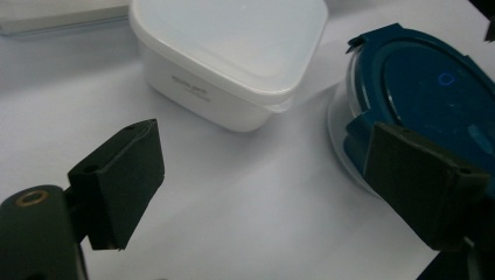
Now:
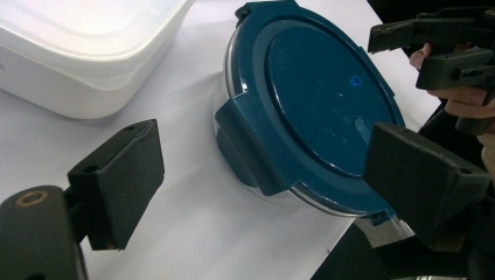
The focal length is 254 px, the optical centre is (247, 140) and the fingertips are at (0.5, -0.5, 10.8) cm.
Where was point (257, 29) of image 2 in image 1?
[372, 55]
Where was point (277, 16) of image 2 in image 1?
[386, 41]
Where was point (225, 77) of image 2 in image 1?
[349, 97]
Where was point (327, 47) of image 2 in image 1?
[434, 61]
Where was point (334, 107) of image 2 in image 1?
[446, 116]
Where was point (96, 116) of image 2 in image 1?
[249, 129]
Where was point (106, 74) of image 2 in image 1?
[278, 101]
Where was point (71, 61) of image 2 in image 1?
[259, 95]
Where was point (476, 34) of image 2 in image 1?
out of view
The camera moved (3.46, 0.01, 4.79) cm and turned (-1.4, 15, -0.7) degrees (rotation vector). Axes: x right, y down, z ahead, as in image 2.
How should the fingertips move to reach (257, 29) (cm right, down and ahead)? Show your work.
Same point in image 1: (372, 55)
Lens distortion: small
Corrected for the turn = (372, 55) rotated by (1.4, -15, 0.7) degrees = (299, 57)
Parallax in x = 299 - 257 = 42 px
Pixels from centre = 299 - 247 = 52 px
Depth = (focal length × move right - pixels from centre × move ahead) / parallax = (254 × 3.46 - 52 × 4.79) / 42 = (878.84 - 249.08) / 42 = 629.76 / 42 = 15.0 cm
Right of the camera = (x - centre x) × depth / focal length = (257 - 247) × 15.0 / 254 = 0.6 cm
Down from the camera = (y - centre y) × depth / focal length = (29 - 140) × 15.0 / 254 = -6.6 cm
Offset = (right, down, depth) - fingertips = (0.6, -6.6, 15.0) - (0.5, -0.5, 10.8) = (0.1, -6.1, 4.2) cm
Is that point where the fingertips would close? no
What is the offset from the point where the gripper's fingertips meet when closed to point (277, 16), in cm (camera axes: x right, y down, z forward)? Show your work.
Same point in image 1: (386, 41)
Lens distortion: small
Corrected for the turn = (386, 41) rotated by (1.4, -15, 0.7) degrees = (311, 45)
Parallax in x = 311 - 277 = 34 px
Pixels from centre = 311 - 247 = 64 px
Depth = (focal length × move right - pixels from centre × move ahead) / parallax = (254 × 3.46 - 64 × 4.79) / 34 = (878.84 - 306.56) / 34 = 572.28 / 34 = 16.8 cm
Right of the camera = (x - centre x) × depth / focal length = (277 - 247) × 16.8 / 254 = 2.0 cm
Down from the camera = (y - centre y) × depth / focal length = (16 - 140) × 16.8 / 254 = -8.2 cm
Offset = (right, down, depth) - fingertips = (2.0, -8.2, 16.8) - (0.5, -0.5, 10.8) = (1.5, -7.7, 6.0) cm
Is that point where the fingertips would close? no
